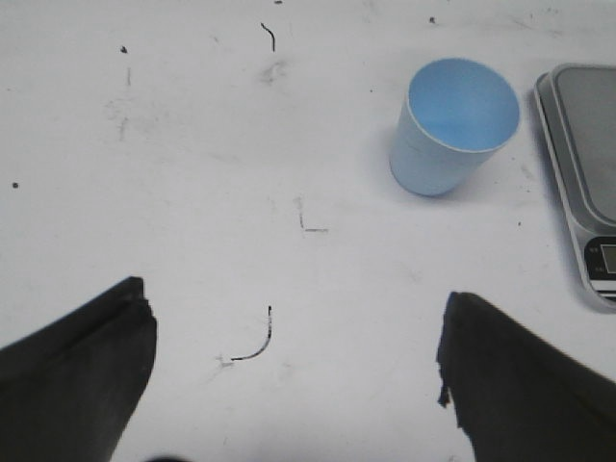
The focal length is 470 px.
What's the distance from my viewpoint to the cup at (451, 128)?
A) 0.21 m
B) 0.11 m
C) 0.37 m
-> C)
Okay, the surface at (141, 238) versus the surface at (54, 423): which one's closer to the camera?
A) the surface at (141, 238)
B) the surface at (54, 423)
-> B)
Please report the distance between the lens and the surface at (582, 137).
A) 0.36 m
B) 0.24 m
-> A)
In three-dimensional space, how far apart are the surface at (582, 137) and the cup at (451, 128)?
A) 0.21 m
B) 0.46 m
C) 0.04 m
D) 0.10 m
-> D)
Check if the surface at (392, 400) is closer to camera than the surface at (130, 25).
A) No
B) Yes
-> B)
